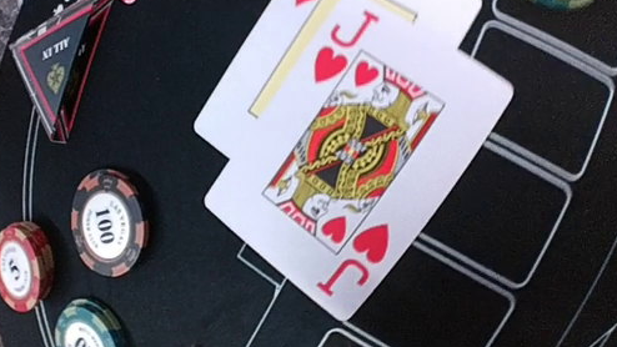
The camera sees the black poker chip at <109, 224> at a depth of 155 millimetres.
